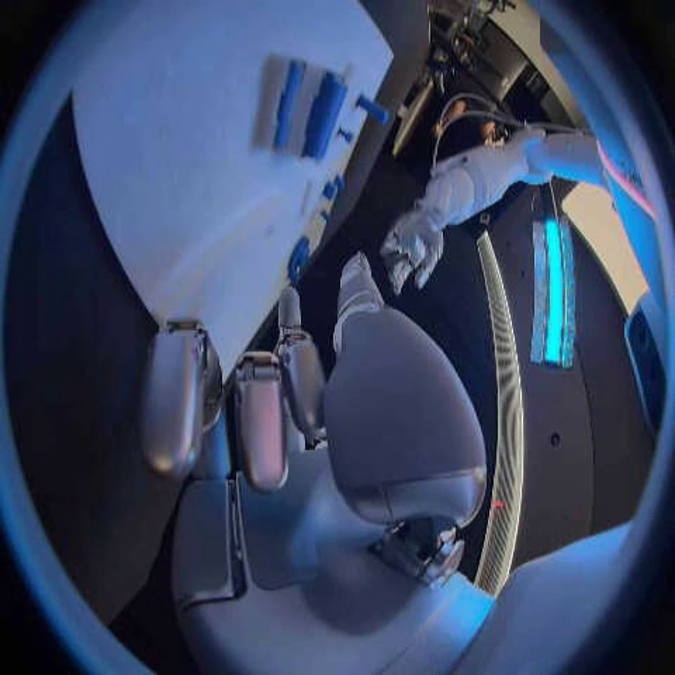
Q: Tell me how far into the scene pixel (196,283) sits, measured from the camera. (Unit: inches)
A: 4.8 in
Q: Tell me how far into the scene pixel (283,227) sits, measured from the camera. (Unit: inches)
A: 9.0 in
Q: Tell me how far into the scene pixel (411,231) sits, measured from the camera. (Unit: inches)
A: 14.5 in
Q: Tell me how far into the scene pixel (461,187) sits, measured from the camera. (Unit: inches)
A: 11.6 in
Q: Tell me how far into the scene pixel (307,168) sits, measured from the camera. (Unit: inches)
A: 7.6 in
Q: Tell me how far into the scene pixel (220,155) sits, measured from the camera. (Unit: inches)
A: 3.2 in
